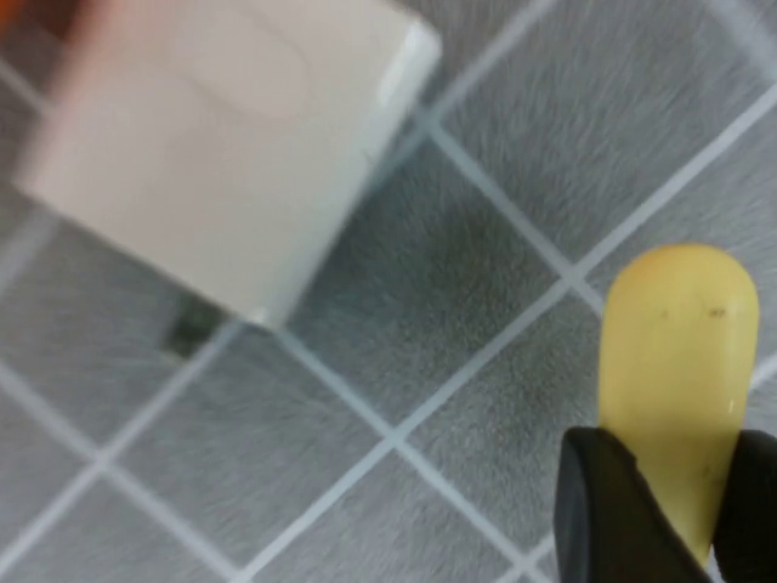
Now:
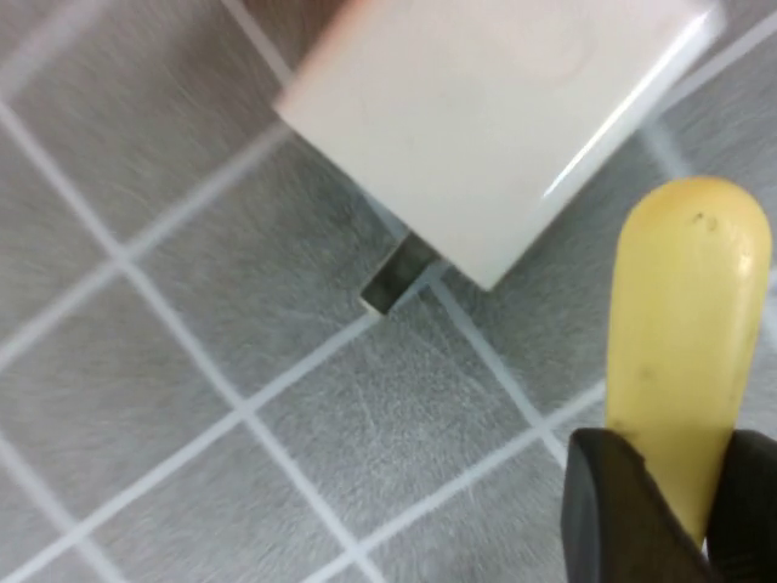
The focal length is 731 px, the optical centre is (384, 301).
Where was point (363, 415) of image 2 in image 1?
[218, 451]
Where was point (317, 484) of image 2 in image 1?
[189, 521]
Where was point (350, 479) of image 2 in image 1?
[218, 512]
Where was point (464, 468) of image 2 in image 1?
[327, 487]
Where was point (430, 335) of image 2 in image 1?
[267, 365]
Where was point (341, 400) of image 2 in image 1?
[194, 438]
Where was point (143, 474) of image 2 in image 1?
[22, 533]
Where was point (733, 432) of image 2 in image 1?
on the gripper
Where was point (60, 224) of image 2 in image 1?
out of view
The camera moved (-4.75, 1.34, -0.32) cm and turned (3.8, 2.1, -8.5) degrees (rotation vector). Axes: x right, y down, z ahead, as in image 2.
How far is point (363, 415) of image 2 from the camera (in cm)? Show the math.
Same point in image 1: (218, 451)
Lens distortion: small
Without the rotation = (218, 451) rotated by (-3.8, -2.1, 8.5) degrees = (162, 475)
Parallax in x = 162 - 363 = -201 px
Pixels from centre = 162 - 384 = -222 px
Depth = (focal length · move right - pixels from centre · move ahead) / parallax = (731 · (-4.75) - (-222) · (-0.32)) / (-201) = (-3472.25 - 71.04) / (-201) = -3543.29 / (-201) = 17.6 cm
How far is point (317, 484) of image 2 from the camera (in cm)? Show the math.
Same point in image 1: (189, 521)
Lens distortion: small
Without the rotation = (189, 521) rotated by (-3.8, -2.1, 8.5) degrees = (120, 543)
Parallax in x = 120 - 317 = -197 px
Pixels from centre = 120 - 384 = -264 px
Depth = (focal length · move right - pixels from centre · move ahead) / parallax = (731 · (-4.75) - (-264) · (-0.32)) / (-197) = (-3472.25 - 84.48) / (-197) = -3556.73 / (-197) = 18.1 cm
